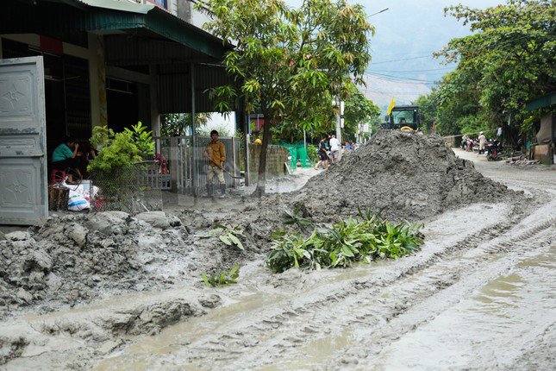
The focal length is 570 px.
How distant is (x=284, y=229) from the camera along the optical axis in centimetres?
815

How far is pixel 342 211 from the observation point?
10328 mm

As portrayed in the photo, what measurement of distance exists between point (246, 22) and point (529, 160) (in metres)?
17.5

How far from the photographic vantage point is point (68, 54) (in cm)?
1225

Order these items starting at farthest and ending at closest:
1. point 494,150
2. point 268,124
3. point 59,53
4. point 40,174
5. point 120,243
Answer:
1. point 494,150
2. point 268,124
3. point 59,53
4. point 40,174
5. point 120,243

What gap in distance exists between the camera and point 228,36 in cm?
1329

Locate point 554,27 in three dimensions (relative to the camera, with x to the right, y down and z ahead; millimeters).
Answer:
(10301, -5888, 21125)

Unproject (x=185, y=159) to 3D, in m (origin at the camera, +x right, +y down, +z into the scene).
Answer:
(-2.25, -0.64, 13.83)

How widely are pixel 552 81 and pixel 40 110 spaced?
21952 millimetres

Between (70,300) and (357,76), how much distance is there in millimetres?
11000

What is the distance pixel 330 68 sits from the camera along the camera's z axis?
45.2 ft

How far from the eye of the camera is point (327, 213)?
393 inches

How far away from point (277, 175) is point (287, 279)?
55.3 feet

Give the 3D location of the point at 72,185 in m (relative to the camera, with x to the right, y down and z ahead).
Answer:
(-3.31, 0.01, 9.15)

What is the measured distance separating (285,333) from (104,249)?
8.51 ft

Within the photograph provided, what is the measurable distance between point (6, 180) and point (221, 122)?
20.0 m

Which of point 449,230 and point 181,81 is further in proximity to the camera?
point 181,81

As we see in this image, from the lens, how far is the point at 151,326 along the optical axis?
4.48m

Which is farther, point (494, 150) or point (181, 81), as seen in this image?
point (494, 150)

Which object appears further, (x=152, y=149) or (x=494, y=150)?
(x=494, y=150)

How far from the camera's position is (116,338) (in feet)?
14.1

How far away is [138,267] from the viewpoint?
603 cm

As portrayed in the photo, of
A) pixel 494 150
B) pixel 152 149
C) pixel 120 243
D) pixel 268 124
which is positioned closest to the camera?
pixel 120 243
